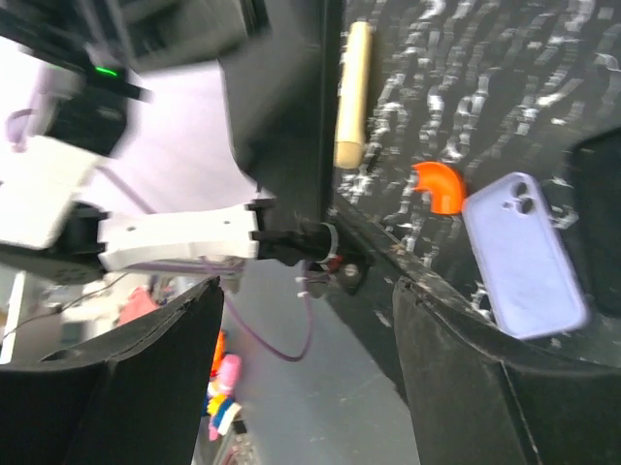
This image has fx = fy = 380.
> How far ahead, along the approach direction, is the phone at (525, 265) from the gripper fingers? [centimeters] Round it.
13 cm
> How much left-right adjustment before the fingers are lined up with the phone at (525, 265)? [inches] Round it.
right: 8 in
